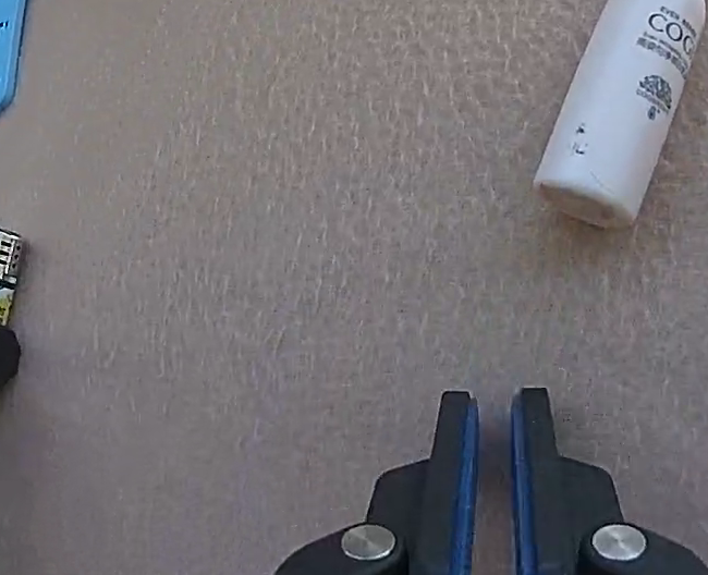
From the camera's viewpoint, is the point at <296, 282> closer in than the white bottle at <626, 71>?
no

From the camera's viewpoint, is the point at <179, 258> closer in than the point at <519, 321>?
no

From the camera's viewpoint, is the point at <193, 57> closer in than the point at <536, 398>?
no

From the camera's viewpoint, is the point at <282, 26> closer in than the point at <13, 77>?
yes

